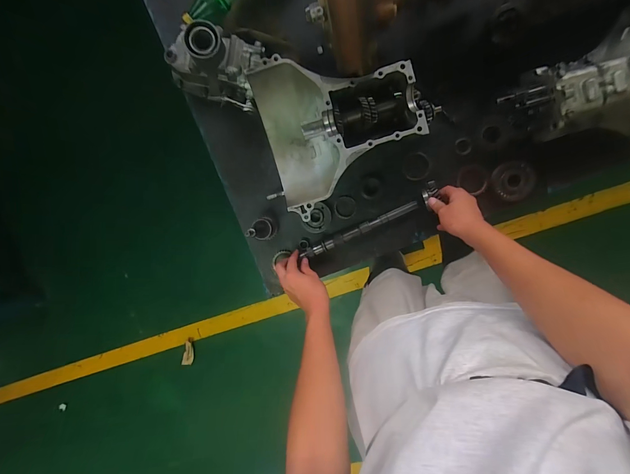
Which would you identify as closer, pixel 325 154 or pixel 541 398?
pixel 541 398

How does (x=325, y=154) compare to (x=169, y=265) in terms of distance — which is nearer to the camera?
(x=325, y=154)

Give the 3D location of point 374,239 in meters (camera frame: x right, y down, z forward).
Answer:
(0.137, 0.005, 0.718)

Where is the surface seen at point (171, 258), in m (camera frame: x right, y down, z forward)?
(-0.787, 0.116, 1.712)

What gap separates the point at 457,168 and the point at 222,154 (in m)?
0.533

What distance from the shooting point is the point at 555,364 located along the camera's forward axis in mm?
359

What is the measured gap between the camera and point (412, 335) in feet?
1.480

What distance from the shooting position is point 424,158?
26.18 inches

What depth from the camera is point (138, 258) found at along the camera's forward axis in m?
1.640

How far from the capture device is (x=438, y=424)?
0.897ft

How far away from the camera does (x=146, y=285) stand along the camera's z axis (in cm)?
167.4

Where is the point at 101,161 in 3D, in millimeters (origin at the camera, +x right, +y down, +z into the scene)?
(-1219, -433, 1781)

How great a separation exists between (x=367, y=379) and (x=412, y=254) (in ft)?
3.324

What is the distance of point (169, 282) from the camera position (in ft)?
5.646

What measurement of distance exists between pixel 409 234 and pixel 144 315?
155.5 cm

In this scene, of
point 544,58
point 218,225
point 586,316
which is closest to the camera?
point 586,316

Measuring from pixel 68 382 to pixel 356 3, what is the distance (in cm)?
231.2

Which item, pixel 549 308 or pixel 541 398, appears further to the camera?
pixel 549 308

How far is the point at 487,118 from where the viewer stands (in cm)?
61.9

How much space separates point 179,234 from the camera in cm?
172.0

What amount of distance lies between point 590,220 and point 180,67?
190.7 cm

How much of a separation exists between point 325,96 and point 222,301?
5.105 feet

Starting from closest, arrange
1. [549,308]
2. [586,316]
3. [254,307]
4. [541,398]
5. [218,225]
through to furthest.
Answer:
[541,398]
[586,316]
[549,308]
[254,307]
[218,225]
